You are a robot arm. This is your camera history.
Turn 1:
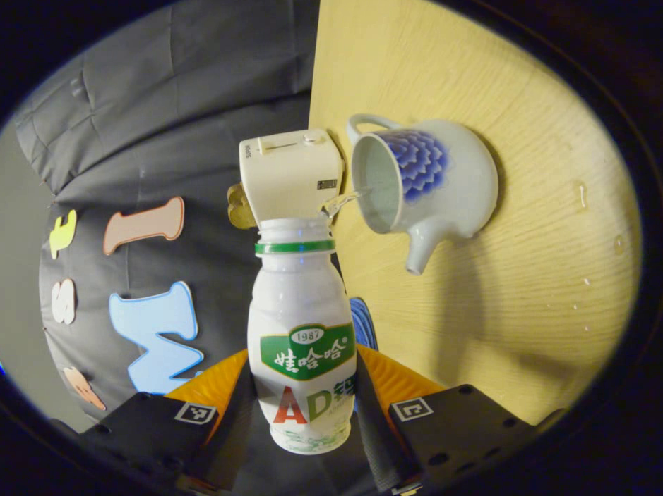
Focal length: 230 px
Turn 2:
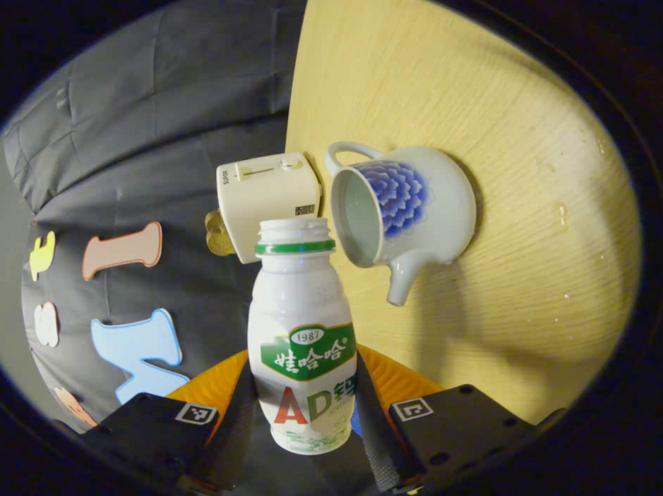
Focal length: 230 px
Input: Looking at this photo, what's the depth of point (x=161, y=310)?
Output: Depth: 418 mm.
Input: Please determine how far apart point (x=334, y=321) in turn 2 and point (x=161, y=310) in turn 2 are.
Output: Looks like 541 mm.
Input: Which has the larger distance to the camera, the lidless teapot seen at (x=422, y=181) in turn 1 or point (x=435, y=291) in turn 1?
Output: Point (x=435, y=291) in turn 1 is the more distant one.
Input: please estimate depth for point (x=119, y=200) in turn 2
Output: The camera is 510 mm from point (x=119, y=200) in turn 2.
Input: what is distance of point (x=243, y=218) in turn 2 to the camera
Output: Maybe 320 mm.
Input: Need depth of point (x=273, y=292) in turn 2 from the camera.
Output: I'd estimate 92 mm.
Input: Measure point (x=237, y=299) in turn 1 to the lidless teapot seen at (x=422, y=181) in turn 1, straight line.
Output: They're about 473 mm apart.
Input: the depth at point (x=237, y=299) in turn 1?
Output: That's 465 mm.
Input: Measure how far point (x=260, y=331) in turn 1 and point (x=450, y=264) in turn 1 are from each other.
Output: It comes to 184 mm.
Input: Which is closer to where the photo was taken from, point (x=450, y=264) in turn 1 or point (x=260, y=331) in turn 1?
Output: Point (x=260, y=331) in turn 1 sits closer.
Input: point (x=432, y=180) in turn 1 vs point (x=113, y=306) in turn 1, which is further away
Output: My answer is point (x=113, y=306) in turn 1.
